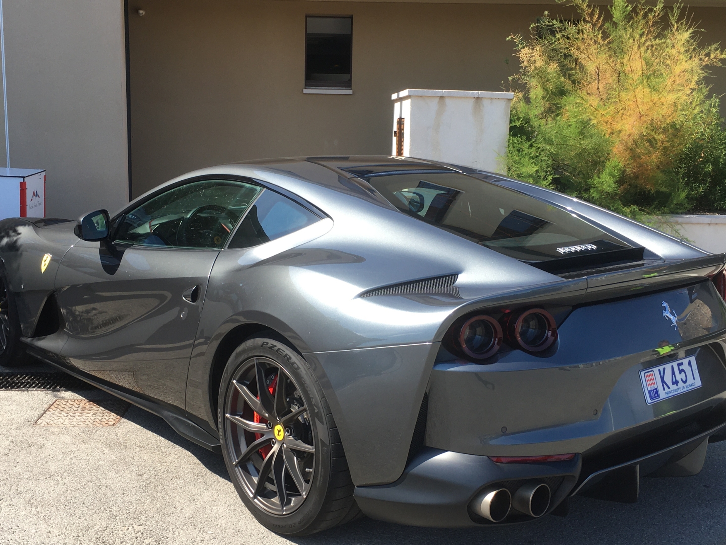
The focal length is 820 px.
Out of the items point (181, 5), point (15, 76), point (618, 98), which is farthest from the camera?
point (181, 5)

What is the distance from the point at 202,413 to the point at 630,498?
5.74ft

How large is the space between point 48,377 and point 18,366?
270 mm

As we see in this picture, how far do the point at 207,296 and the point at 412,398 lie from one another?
1151 millimetres

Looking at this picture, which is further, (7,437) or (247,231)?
(7,437)

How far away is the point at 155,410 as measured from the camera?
3832mm

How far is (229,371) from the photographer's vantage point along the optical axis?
329 centimetres

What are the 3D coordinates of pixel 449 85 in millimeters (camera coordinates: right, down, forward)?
(1392, -3020, 13356)

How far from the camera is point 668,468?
317cm

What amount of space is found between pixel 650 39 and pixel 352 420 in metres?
8.49

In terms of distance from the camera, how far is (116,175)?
11.0 m

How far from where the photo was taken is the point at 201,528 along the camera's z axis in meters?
3.22

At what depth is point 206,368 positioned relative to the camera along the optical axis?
11.2 ft

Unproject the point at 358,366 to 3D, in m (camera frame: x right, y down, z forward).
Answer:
(-0.02, 0.31, 2.76)

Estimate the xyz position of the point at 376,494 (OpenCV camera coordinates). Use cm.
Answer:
(4, 75, 277)

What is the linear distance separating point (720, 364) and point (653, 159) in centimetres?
623

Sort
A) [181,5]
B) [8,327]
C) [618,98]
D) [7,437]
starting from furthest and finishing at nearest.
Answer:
[181,5], [618,98], [8,327], [7,437]

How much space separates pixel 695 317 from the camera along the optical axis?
3147 millimetres

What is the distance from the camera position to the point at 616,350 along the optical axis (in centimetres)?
279

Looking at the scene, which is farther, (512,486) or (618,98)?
(618,98)

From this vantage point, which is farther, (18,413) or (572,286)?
(18,413)

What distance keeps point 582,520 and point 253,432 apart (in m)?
1.38

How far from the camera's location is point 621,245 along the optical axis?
11.0 ft
